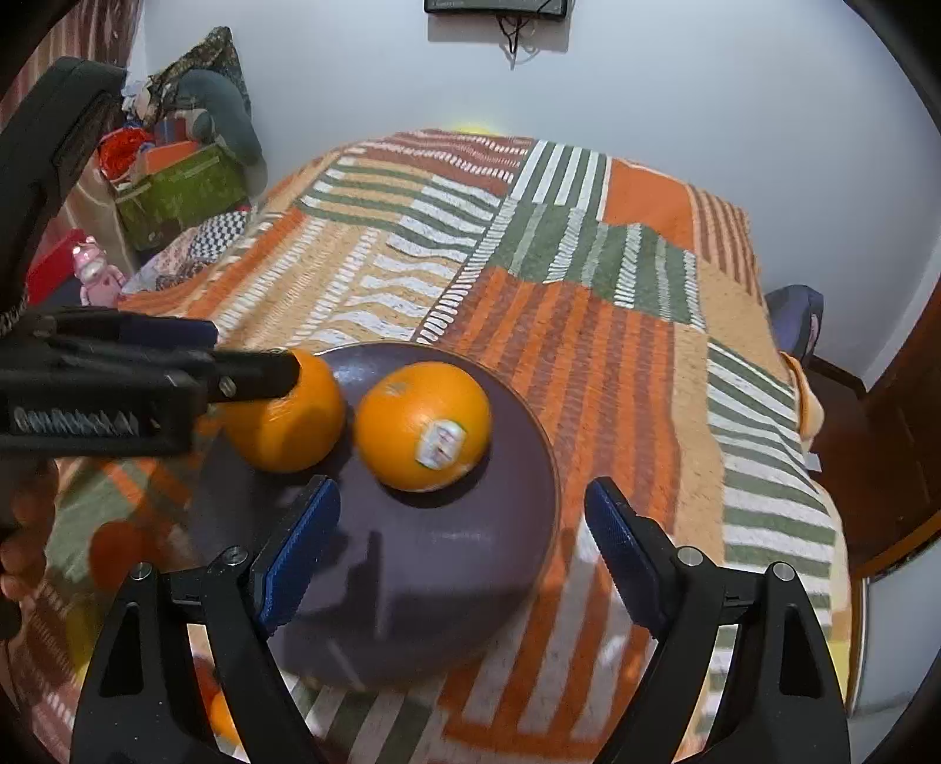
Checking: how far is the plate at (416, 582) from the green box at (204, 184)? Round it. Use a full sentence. As the crow flies, the plate at (416, 582) to the green box at (204, 184) is 152 centimetres.
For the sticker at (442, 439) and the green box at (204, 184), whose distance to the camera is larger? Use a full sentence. Between the sticker at (442, 439) and the green box at (204, 184), the more distant from the lens is the green box.
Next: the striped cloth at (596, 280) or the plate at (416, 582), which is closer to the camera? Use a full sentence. Comparing how far the striped cloth at (596, 280) and the plate at (416, 582) are from the camera, the nearer is the plate.
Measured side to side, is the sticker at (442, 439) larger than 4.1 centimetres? no
